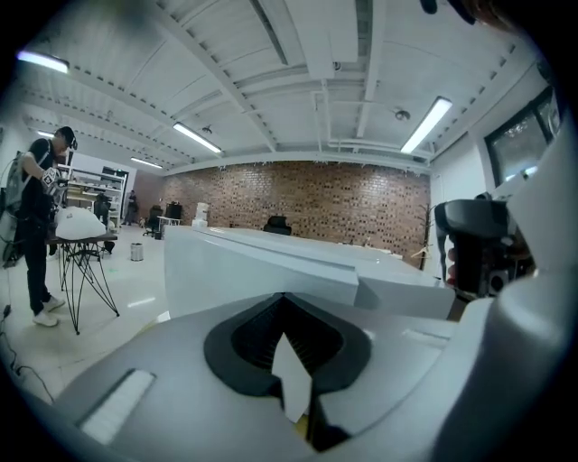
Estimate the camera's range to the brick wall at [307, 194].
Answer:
The brick wall at [307, 194] is at a depth of 269 centimeters.
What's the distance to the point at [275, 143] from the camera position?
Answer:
The estimated depth of the point at [275, 143] from the camera is 284 centimeters.
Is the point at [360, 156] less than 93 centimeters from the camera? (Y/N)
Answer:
N.
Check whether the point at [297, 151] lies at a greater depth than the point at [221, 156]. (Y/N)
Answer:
N.
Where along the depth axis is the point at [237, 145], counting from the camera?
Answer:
From where the picture was taken, the point at [237, 145] is about 308 centimeters away.
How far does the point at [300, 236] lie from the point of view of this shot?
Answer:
The z-distance from the camera to the point at [300, 236] is 272 centimeters.
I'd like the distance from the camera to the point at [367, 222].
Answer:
The estimated depth of the point at [367, 222] from the camera is 235 centimeters.
